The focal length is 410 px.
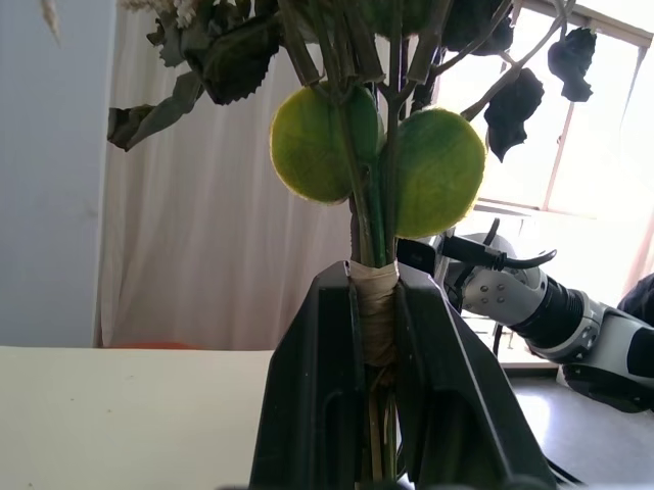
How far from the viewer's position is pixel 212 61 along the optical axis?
9.2 cm

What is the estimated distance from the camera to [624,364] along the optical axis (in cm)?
30.1

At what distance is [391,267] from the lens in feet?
0.281

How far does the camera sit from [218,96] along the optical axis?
9.5 cm

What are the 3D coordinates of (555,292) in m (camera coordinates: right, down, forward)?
(0.170, 0.033, 0.296)

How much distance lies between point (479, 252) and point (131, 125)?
0.713 feet

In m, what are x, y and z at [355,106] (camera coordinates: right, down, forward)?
(0.006, -0.028, 0.081)

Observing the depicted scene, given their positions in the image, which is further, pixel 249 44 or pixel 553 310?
pixel 553 310

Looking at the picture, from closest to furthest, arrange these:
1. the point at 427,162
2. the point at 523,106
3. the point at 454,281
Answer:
the point at 427,162
the point at 523,106
the point at 454,281

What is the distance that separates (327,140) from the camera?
82mm

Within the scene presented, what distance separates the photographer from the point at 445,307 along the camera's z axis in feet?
0.255

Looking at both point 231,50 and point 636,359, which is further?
point 636,359

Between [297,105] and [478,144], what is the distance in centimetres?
3.8

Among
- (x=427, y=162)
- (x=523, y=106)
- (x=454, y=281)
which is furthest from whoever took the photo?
(x=454, y=281)

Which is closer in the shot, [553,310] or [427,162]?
[427,162]

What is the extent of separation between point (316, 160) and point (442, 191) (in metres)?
0.027

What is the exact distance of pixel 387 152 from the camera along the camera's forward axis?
0.081 m

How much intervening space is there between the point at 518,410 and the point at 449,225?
3.8 centimetres

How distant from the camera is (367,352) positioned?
84 mm

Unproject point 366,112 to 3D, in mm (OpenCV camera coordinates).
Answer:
(8, -27, 81)

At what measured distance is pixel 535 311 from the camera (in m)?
0.294

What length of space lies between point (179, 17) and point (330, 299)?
0.244 feet

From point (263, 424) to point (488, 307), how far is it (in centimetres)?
27.1
